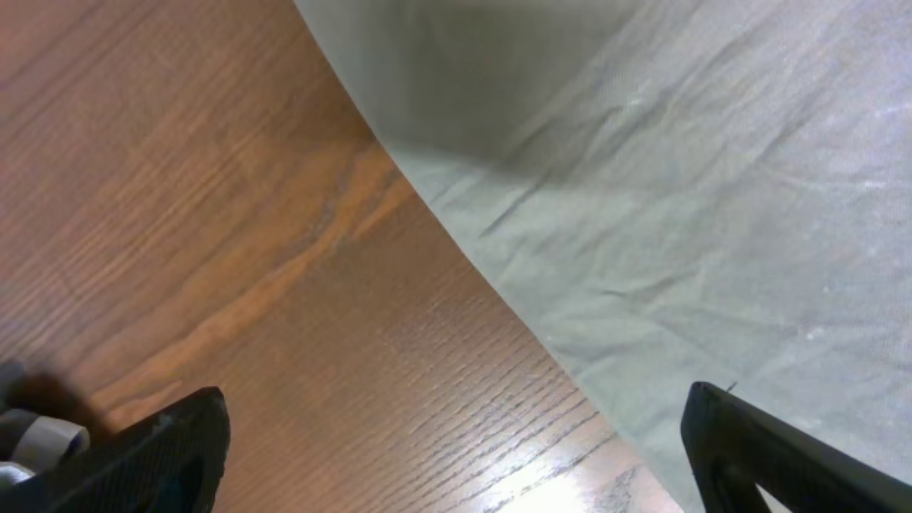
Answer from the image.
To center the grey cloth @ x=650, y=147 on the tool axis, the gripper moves 3.5 in right and 1.1 in up.
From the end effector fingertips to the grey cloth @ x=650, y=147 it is 6.6 in.
